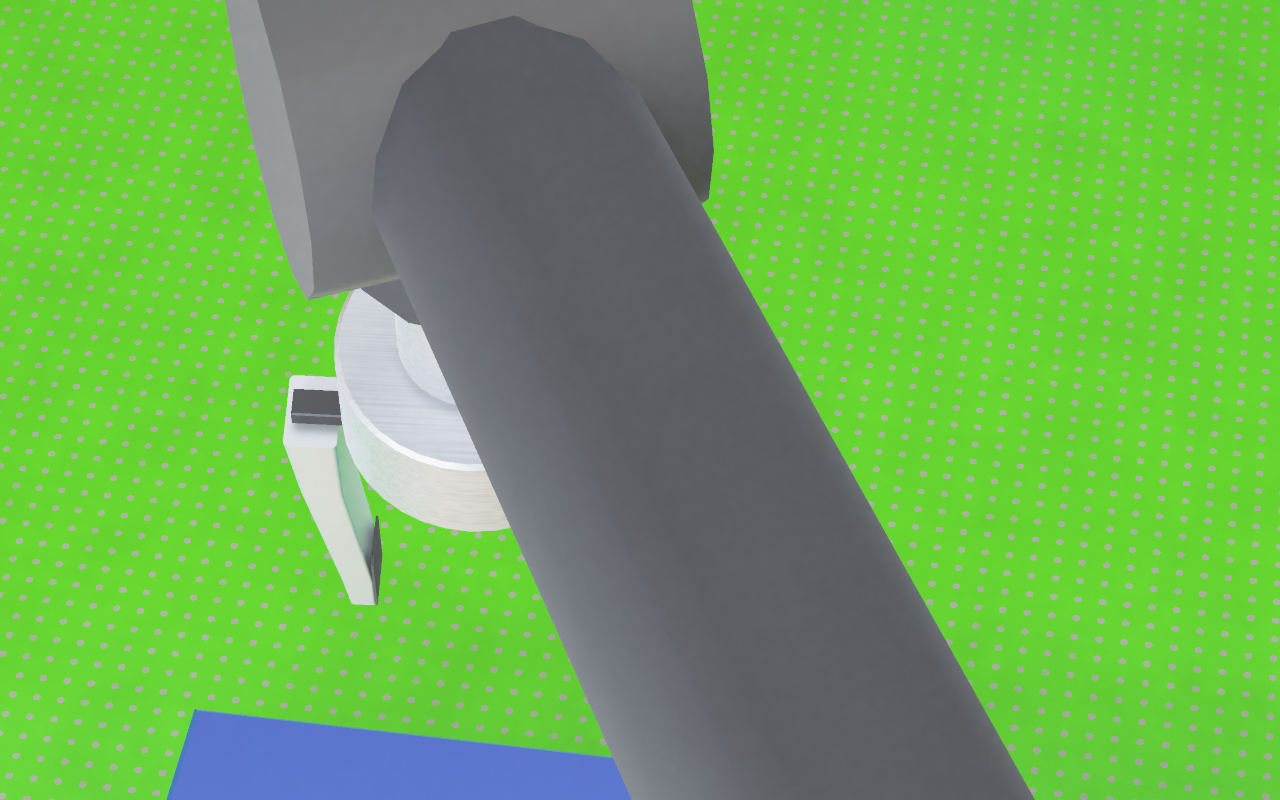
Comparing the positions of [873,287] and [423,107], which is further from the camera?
[873,287]

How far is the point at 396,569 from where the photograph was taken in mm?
2499

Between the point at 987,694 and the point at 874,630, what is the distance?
5.607ft

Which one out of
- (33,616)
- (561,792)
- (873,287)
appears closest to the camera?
(561,792)

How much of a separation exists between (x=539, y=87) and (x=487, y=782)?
4.030 feet

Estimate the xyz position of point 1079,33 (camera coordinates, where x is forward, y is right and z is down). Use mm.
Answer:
(2864, 346, -289)

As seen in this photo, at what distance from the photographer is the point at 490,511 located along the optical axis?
41.22 inches

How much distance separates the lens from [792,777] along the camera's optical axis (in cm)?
69.0

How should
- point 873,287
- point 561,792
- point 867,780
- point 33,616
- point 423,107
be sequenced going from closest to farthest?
point 867,780 < point 423,107 < point 561,792 < point 33,616 < point 873,287

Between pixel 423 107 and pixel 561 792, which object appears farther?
pixel 561 792

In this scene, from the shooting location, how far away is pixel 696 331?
78.7cm

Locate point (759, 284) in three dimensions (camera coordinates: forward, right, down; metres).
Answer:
(2.680, 0.088, -0.085)

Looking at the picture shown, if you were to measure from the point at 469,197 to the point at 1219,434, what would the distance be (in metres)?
1.790

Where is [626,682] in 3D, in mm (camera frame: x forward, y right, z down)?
(733, -3, 57)

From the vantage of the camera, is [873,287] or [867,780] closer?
[867,780]

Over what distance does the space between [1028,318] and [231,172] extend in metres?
0.620

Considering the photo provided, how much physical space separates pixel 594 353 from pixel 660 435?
3.2cm

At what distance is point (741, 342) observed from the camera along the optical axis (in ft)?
2.593

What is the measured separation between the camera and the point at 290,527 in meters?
2.527

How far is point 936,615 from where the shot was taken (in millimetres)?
2459

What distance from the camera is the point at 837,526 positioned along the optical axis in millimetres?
745

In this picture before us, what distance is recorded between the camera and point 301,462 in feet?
3.571

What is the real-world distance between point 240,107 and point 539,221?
203.9 centimetres
